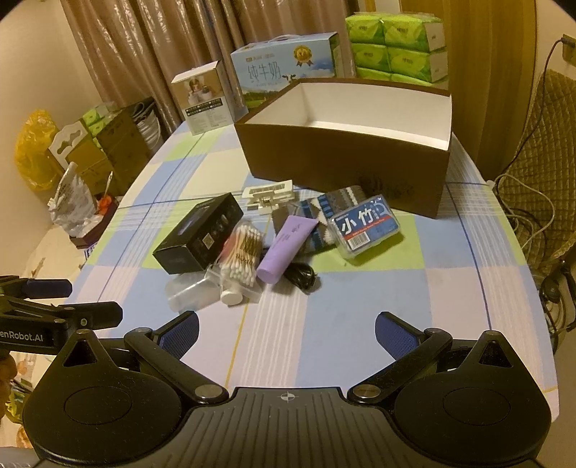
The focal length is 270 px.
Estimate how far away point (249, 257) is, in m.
0.331
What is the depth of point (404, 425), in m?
0.043
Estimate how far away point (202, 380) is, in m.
0.062
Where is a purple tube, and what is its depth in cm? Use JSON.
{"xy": [297, 228], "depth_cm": 35.0}
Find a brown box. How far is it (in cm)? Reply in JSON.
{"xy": [324, 134], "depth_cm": 34.6}
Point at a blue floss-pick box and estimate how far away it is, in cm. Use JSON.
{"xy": [359, 228], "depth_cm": 32.2}
